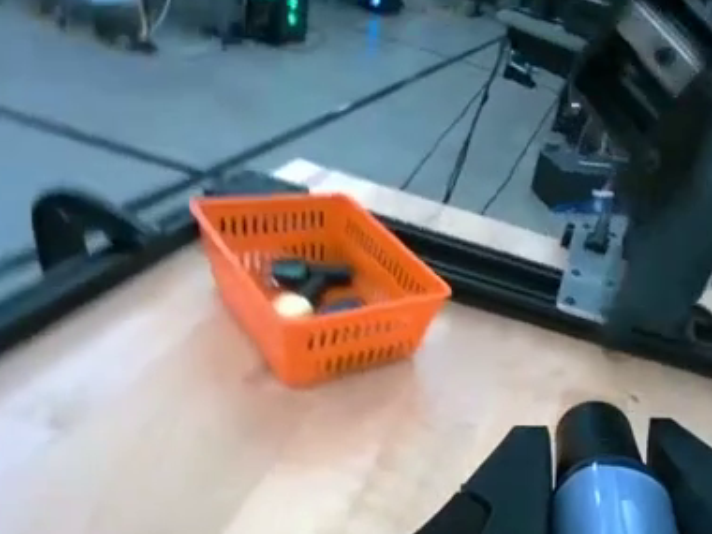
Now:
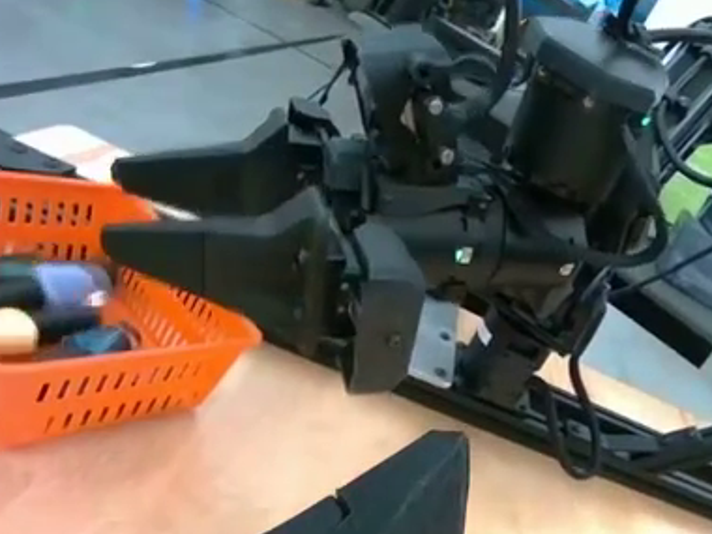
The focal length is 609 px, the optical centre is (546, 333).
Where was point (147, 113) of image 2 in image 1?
[349, 147]
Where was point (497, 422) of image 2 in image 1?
[660, 351]
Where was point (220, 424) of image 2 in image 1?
[432, 366]
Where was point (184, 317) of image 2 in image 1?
[396, 286]
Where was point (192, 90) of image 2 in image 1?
[381, 120]
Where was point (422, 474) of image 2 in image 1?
on the gripper
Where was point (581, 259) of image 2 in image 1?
moved
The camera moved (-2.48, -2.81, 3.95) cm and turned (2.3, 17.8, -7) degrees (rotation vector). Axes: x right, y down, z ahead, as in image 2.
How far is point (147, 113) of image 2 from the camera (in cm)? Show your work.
Same point in image 1: (349, 147)
Lens distortion: small
Corrected for the turn = (349, 147) rotated by (-2.3, -17.8, 7) degrees = (142, 107)
Shift in y = 107 - 113 = -6 px, too small to triangulate
Depth by eye ≈ 245.5 cm
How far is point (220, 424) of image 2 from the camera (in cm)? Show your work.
Same point in image 1: (432, 366)
Lens distortion: small
Corrected for the turn = (432, 366) rotated by (-2.3, -17.8, 7) degrees = (211, 368)
Shift in y = 368 - 424 = -56 px
Pixels from centre = 368 - 333 = 35 px
Depth = (focal length × move down - pixels from centre × move ahead) / shift = (609 × (-2.81) - 35 × 3.95) / (-56) = (-1711.29 - 138.25) / (-56) = -1849.54 / (-56) = 33.0 cm
